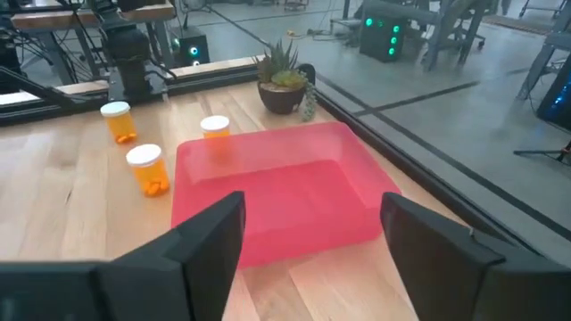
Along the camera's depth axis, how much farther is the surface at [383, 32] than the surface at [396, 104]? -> 87.0 centimeters
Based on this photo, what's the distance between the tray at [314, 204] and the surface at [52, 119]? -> 57.0 centimeters
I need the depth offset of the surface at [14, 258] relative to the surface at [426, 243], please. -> 25.6 centimeters
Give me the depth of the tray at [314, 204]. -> 39.8 centimeters
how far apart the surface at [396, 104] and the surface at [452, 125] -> 49.1 centimeters
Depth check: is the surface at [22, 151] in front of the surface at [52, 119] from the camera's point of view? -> Yes
